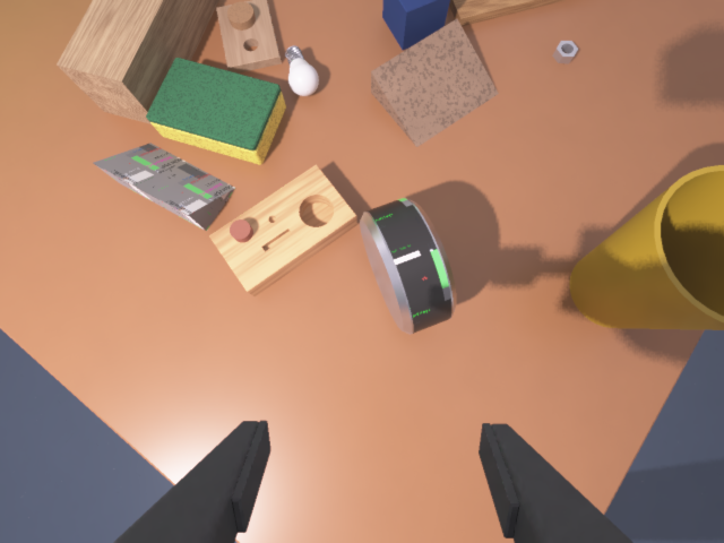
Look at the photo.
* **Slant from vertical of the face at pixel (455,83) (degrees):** 69 deg
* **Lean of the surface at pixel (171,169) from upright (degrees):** 52 deg
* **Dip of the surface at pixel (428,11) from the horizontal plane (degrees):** 90 deg
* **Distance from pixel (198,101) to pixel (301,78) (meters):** 0.08 metres
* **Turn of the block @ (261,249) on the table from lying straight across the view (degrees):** 37 deg
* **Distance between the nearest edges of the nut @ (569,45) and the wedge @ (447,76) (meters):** 0.06 metres
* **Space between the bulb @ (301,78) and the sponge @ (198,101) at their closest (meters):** 0.01 metres
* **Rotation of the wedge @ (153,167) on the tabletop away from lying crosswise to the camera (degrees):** 29 deg
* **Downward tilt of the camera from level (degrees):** 76 deg
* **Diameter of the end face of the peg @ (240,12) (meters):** 0.02 metres
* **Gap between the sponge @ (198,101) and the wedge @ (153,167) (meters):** 0.01 metres
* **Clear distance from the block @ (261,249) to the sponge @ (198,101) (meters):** 0.04 metres
